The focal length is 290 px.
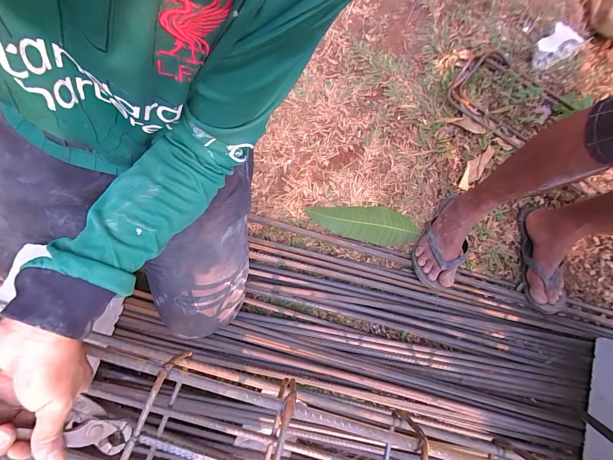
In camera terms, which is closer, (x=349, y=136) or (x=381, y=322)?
(x=381, y=322)

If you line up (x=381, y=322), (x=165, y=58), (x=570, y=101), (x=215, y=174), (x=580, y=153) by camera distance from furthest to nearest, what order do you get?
(x=570, y=101) > (x=381, y=322) > (x=580, y=153) > (x=215, y=174) > (x=165, y=58)

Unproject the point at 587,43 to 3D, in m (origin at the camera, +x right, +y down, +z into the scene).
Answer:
(0.794, -0.526, 0.826)

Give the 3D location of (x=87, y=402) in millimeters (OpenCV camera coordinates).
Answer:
(-223, 176, 298)

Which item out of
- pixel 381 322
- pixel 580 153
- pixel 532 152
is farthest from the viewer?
pixel 381 322

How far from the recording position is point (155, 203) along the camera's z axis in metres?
0.306

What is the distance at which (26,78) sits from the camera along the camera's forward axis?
22.0 centimetres

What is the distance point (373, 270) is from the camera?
71.7cm

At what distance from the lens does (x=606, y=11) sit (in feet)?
2.629

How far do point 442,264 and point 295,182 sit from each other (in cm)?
41.0

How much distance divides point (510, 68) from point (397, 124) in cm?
34.1

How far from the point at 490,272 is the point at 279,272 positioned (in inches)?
20.35

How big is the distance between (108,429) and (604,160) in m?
0.679

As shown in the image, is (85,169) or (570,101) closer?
(85,169)

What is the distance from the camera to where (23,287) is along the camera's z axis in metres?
0.262

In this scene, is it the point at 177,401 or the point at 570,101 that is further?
the point at 570,101

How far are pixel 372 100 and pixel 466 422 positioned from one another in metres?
0.815

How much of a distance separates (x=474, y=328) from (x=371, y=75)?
70.1 centimetres

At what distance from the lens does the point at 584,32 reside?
83.0 centimetres

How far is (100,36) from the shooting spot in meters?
0.187

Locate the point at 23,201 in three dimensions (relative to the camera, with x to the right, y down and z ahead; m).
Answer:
(-0.453, -0.046, 0.468)

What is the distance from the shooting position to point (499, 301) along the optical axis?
0.698m

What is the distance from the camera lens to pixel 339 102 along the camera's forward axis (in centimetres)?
79.7
